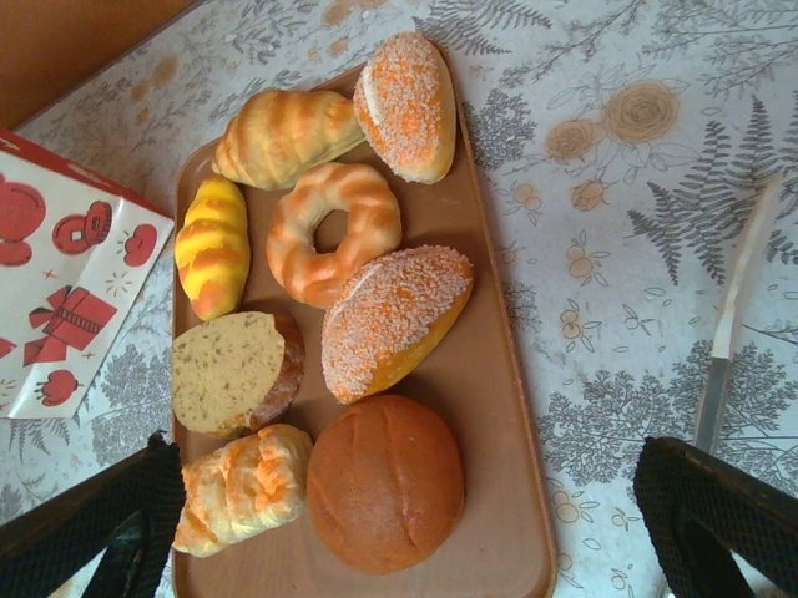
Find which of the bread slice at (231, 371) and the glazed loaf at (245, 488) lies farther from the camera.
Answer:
the bread slice
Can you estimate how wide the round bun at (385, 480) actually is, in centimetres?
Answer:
8.6 cm
